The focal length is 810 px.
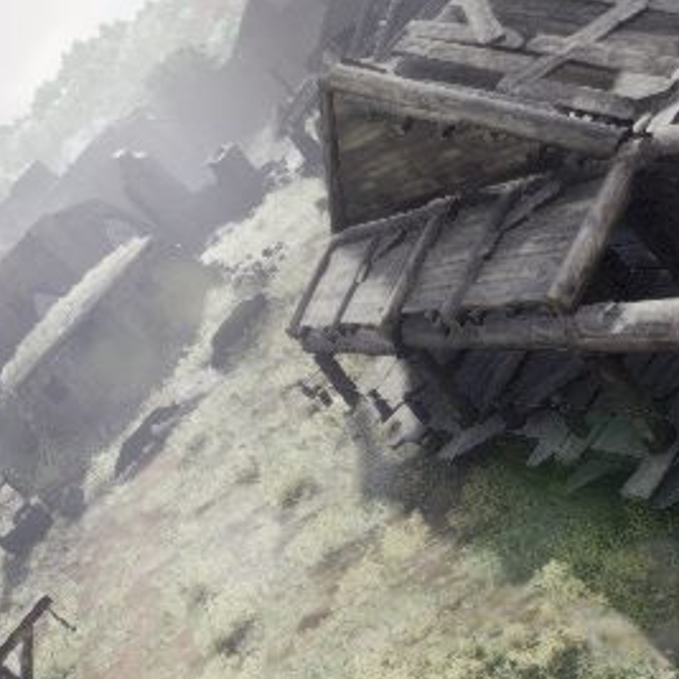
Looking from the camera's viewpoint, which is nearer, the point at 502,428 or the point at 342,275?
the point at 502,428

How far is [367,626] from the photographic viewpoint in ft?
43.0

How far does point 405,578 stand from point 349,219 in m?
8.38

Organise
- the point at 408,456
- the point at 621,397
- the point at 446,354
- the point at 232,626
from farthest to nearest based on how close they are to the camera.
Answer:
the point at 446,354 > the point at 408,456 > the point at 232,626 > the point at 621,397

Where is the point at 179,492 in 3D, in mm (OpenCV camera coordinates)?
(-4531, 4278, 21950)

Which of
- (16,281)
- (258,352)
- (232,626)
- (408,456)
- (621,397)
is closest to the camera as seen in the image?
(621,397)

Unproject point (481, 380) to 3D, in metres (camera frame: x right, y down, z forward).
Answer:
(2.64, 0.86, 16.41)

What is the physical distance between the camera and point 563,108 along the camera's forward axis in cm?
1266

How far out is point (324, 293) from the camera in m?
18.4

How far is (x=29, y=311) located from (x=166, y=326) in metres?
9.84

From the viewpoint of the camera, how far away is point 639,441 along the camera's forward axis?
12.2 meters

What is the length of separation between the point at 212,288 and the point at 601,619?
23102 millimetres

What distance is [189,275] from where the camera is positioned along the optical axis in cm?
3225

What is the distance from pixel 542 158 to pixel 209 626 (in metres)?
10.1

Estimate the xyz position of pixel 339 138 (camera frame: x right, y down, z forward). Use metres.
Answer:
(-0.12, -3.75, 15.95)

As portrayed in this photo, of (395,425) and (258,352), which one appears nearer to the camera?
(395,425)

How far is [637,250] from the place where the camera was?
1582 centimetres

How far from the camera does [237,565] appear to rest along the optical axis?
17.1 m

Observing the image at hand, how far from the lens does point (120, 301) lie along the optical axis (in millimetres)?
30889

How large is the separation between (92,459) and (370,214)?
13350mm

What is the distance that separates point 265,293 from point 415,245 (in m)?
13.3

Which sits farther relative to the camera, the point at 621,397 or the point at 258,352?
the point at 258,352

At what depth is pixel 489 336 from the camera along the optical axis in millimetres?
12717
